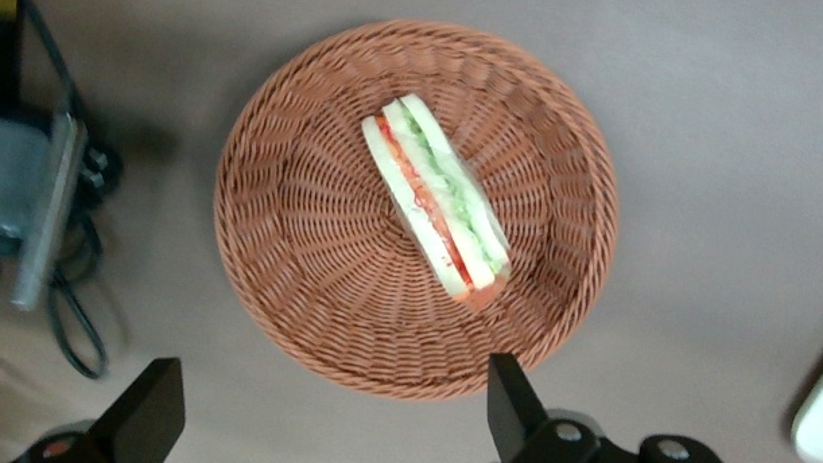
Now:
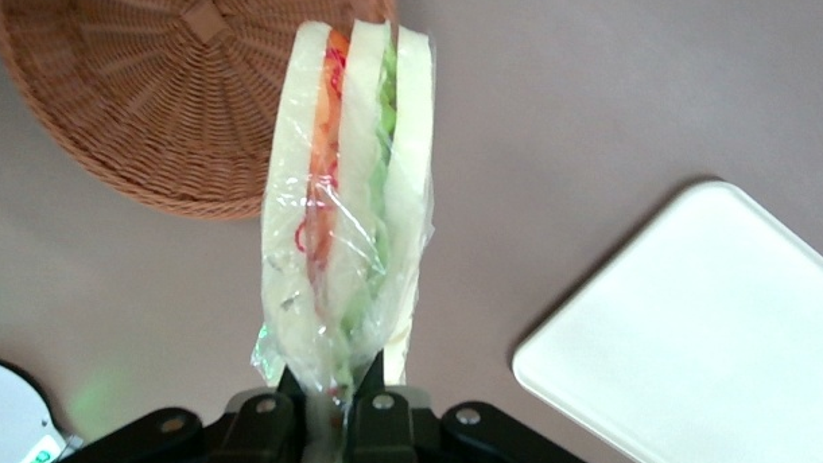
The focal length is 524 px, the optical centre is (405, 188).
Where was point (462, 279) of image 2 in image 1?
[713, 371]
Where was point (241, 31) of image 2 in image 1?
hidden
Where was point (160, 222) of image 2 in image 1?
[395, 403]
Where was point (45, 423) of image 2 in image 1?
out of view
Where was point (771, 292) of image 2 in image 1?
out of view
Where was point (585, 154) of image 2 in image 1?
[810, 214]
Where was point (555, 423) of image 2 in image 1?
out of view
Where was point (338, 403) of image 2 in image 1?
moved
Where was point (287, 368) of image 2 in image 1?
on the gripper
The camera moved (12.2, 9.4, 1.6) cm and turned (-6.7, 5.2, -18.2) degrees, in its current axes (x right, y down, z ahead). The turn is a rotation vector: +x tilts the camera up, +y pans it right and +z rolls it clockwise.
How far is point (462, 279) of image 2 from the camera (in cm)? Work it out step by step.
Same point in image 1: (713, 371)
Lens distortion: small
With the camera's turn undone = (713, 371) rotated by (6.7, -5.2, 18.2) degrees = (586, 371)
Shift in x = 586 - 462 = 124 px
Pixels from centre = 586 - 405 = 181 px
Depth = (focal length × move right - pixels from centre × move ahead) / shift = (524 × 12.2 - 181 × 1.6) / 124 = (6392.8 - 289.6) / 124 = 6103.2 / 124 = 49.2 cm
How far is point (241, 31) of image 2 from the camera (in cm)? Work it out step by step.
Same point in image 1: hidden, so can't triangulate
Depth ≈ 40.2 cm
